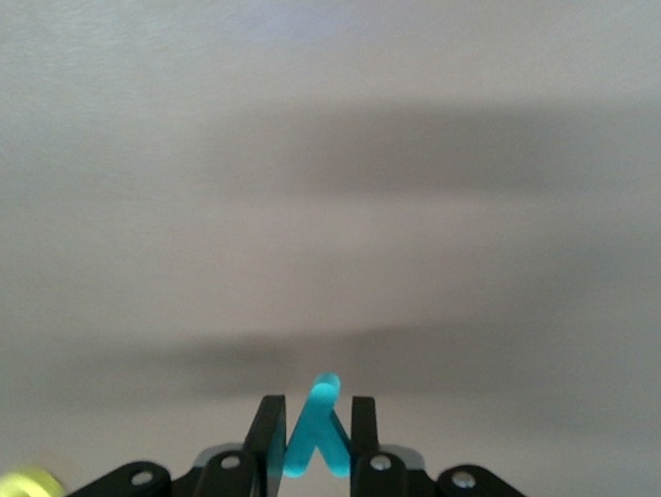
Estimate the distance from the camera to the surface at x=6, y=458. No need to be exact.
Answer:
23 cm
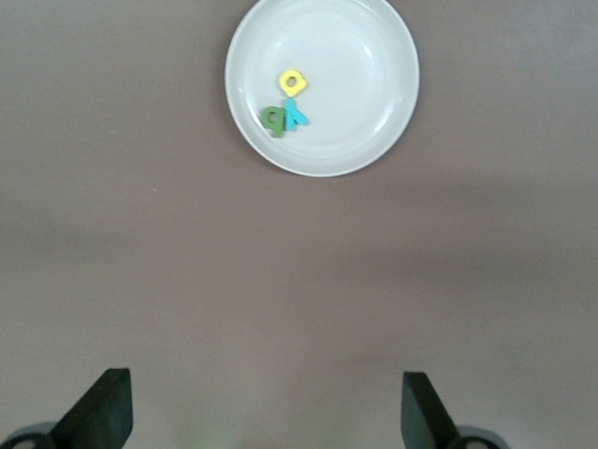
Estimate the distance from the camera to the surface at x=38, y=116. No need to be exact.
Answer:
50 cm
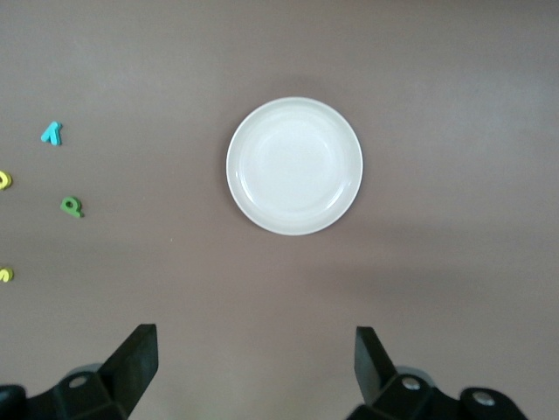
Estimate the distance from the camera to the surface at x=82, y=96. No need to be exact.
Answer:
49 cm
